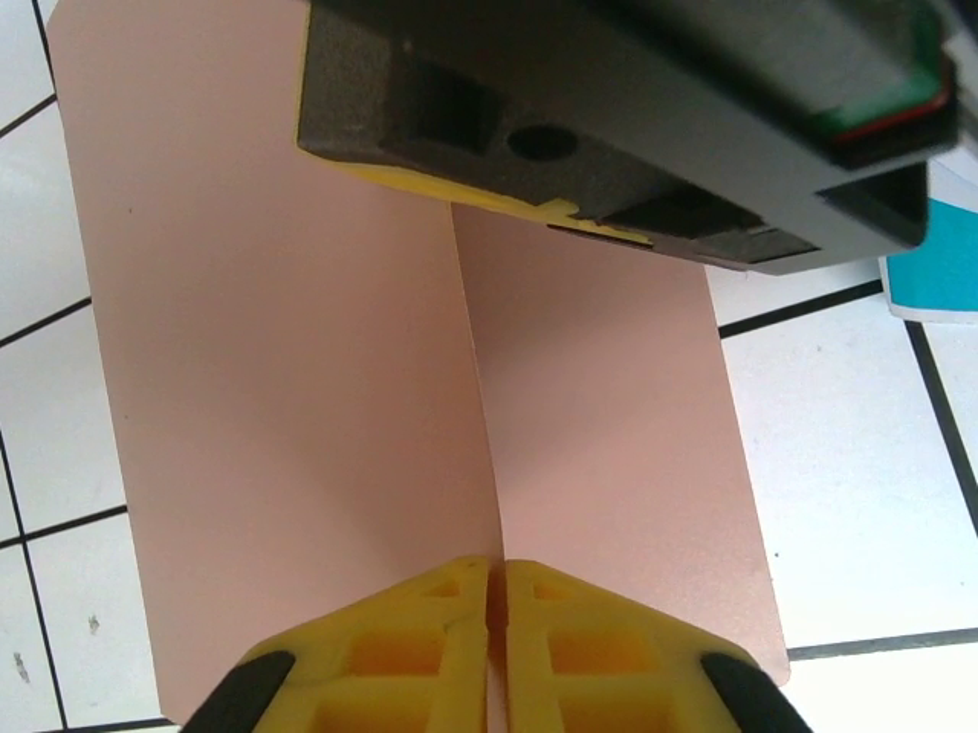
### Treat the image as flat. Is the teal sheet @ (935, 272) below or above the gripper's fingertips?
above

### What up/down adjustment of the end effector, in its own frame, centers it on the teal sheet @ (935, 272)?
up: 1 inch

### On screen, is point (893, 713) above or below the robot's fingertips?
below

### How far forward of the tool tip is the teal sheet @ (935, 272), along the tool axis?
approx. 3 inches

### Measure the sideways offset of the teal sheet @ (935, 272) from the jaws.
right: 5 inches

